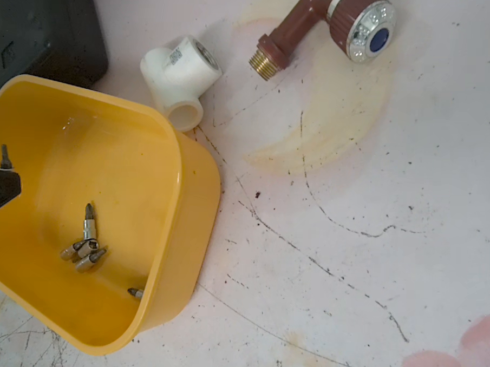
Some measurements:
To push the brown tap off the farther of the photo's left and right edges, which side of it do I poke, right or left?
Right
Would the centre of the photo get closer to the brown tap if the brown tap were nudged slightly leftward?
Yes
